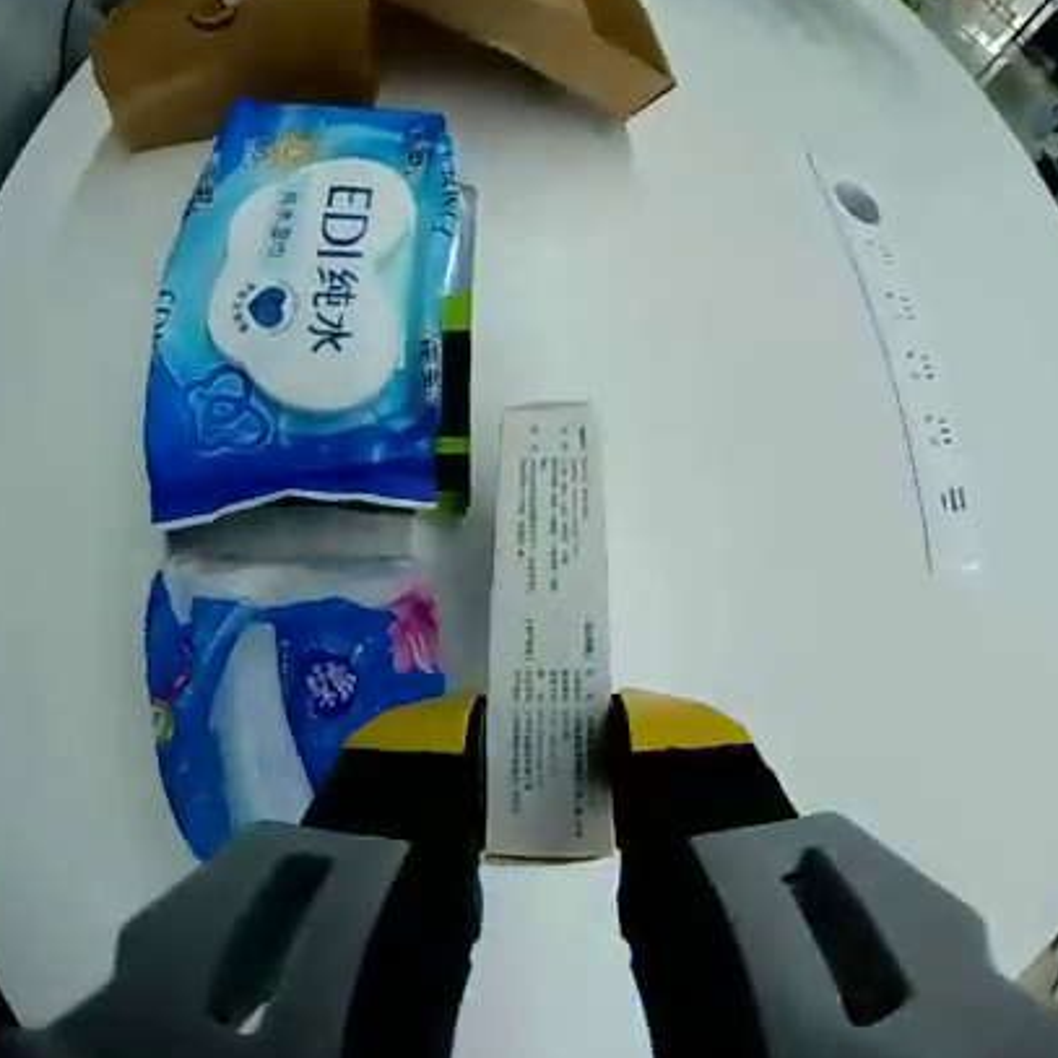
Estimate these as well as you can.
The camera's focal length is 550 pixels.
1. Suppose a camera move to centre the soft blue pack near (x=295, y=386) is too small. Which side of centre will the soft blue pack still be on, left or right?
left
2. If an object at the centre and the soft blue pack were listed from left to right, would the soft blue pack be listed before or after the centre object?
before
